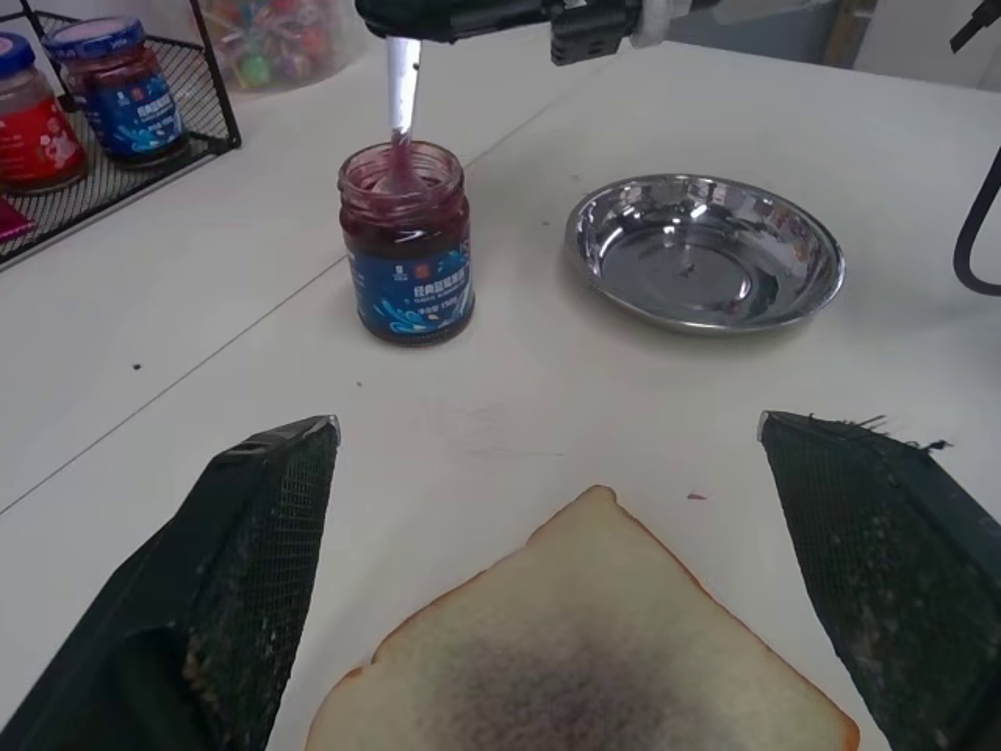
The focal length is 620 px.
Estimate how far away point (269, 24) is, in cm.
49.3
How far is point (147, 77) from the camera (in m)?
0.390
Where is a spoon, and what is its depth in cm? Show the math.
Position in the image: (401, 88)
Endpoints: (404, 193), (407, 40)
Size in the image = √((407 - 404)² + (193 - 40)²) = 153 px
Actual size ≈ 6.1 cm
Depth = focal length × actual size / size in the image = 620 × 6.1 / 153 = 24.7 cm
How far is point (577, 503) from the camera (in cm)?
22.2
